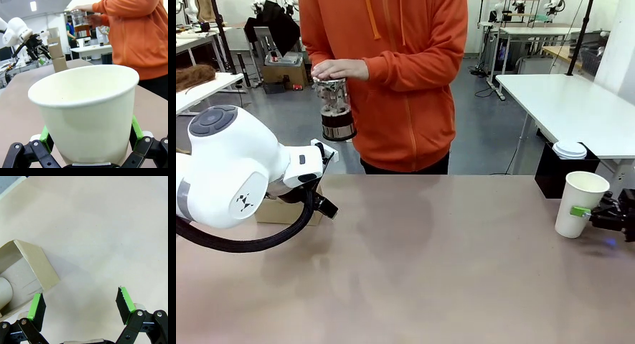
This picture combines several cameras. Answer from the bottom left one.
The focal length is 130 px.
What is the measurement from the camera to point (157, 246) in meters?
0.23

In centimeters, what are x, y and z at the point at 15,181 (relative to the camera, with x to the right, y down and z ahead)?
(-87.4, -104.9, 128.0)

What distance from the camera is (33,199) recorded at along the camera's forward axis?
0.828ft

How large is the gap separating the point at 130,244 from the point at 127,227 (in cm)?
3.5

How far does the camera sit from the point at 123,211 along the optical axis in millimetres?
240

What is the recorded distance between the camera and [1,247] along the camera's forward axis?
0.16 metres

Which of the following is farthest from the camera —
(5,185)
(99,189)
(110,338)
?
(5,185)

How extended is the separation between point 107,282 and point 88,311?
0.07 meters

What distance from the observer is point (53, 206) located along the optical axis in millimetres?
248

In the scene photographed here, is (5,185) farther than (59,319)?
Yes

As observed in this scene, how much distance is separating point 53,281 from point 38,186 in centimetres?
22.6

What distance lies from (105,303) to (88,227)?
149mm

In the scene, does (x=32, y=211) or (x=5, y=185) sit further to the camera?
(x=5, y=185)

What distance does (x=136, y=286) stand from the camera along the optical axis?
9.02 inches

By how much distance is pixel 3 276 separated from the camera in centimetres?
24.2

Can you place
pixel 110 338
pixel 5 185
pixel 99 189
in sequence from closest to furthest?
pixel 110 338
pixel 99 189
pixel 5 185

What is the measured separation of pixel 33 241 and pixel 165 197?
12.76 inches

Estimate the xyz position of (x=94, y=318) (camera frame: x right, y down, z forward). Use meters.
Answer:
(0.023, 0.113, 0.229)

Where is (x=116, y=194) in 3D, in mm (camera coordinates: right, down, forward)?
(71, -141, 243)

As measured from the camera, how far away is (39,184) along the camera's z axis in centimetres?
25.4

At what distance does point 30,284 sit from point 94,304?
0.434 feet

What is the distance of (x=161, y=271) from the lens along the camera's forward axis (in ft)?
0.75

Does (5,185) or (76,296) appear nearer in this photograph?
(76,296)
